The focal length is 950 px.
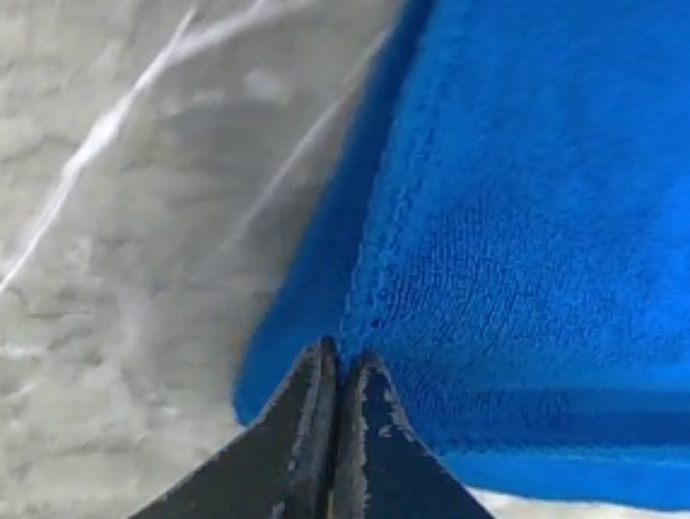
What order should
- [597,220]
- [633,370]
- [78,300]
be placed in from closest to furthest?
[78,300], [597,220], [633,370]

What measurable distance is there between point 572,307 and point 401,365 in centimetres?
3.9

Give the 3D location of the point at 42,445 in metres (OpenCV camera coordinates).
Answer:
(-0.057, 0.035, 0.179)

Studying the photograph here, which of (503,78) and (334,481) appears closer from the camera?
(334,481)

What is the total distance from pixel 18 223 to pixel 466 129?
8.0 centimetres

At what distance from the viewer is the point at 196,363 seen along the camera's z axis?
0.596ft

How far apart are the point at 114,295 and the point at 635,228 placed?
0.10 meters

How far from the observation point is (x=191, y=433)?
18.9 cm

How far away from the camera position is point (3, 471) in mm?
179

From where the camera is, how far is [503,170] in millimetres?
178

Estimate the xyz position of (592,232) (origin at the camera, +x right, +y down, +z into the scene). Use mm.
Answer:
(50, -5, 190)

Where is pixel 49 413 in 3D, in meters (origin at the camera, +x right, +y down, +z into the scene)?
(-0.054, 0.029, 0.176)

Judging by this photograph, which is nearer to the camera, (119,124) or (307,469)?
(307,469)

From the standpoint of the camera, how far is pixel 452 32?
0.16 m

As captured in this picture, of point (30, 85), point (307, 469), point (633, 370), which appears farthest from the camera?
point (633, 370)

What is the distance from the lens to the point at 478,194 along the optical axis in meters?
0.18

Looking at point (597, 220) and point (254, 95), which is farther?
point (597, 220)

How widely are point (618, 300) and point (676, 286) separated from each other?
0.59 inches

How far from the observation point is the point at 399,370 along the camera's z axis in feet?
0.62

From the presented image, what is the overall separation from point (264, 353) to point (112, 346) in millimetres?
29

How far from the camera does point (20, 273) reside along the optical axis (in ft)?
0.53

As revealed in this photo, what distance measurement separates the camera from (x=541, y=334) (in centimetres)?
19.6

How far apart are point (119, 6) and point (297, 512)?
92mm
